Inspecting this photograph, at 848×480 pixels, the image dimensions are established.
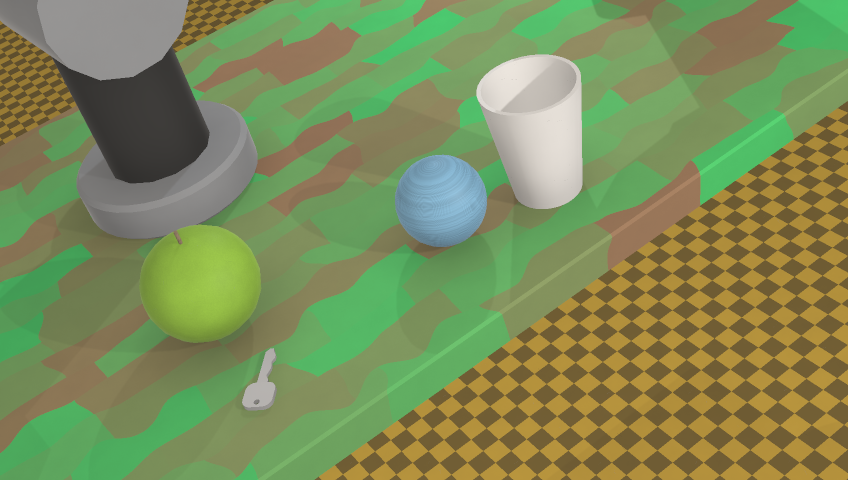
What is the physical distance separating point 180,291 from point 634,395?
1.21m

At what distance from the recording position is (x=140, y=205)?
32.66 inches

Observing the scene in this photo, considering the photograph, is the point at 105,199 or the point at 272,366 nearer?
the point at 272,366

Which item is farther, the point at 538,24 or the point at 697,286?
the point at 697,286

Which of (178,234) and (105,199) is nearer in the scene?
(178,234)

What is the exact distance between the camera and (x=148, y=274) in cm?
71.2

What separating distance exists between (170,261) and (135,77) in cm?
16.6

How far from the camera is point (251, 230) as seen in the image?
832mm

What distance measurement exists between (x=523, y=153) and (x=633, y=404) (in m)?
1.11

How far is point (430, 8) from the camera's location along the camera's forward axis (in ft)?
3.36

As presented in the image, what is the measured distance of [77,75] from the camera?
0.79 m

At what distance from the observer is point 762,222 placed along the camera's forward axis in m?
2.00

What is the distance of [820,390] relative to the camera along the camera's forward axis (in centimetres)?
170.0

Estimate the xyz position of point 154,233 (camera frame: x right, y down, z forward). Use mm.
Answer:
(-208, -5, 844)

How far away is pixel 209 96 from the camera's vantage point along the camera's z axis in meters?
1.00

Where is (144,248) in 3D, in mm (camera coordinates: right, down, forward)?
(-217, 7, 845)

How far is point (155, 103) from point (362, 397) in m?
0.29
